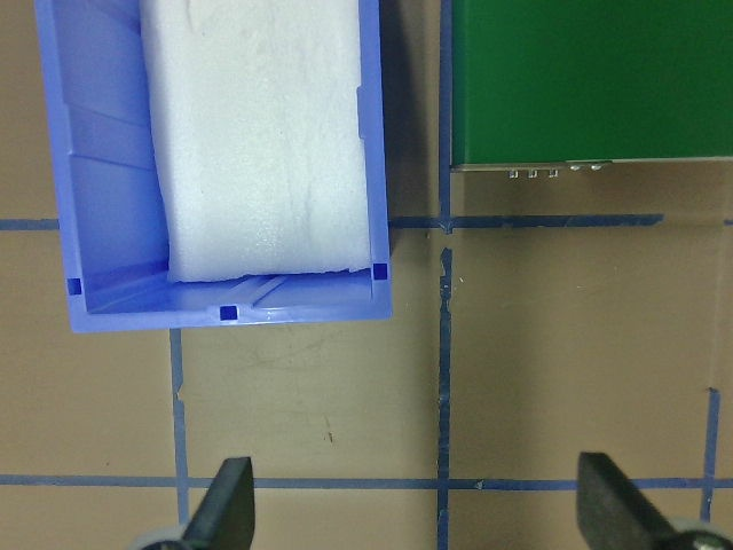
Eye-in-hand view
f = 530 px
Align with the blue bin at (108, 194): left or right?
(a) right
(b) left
(b) left
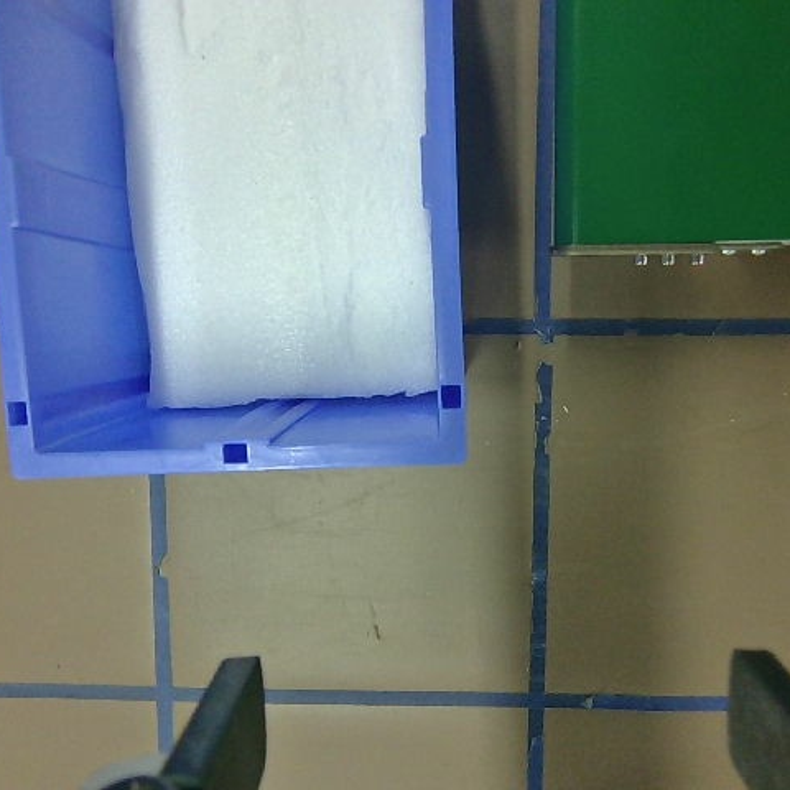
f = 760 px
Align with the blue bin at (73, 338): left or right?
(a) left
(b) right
(a) left
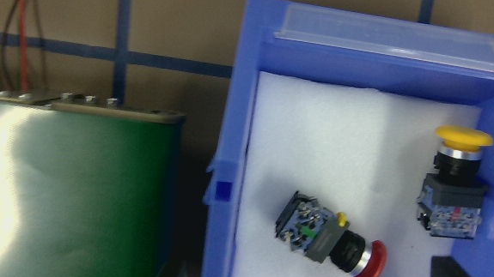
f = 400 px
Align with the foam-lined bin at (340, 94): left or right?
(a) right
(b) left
(a) right
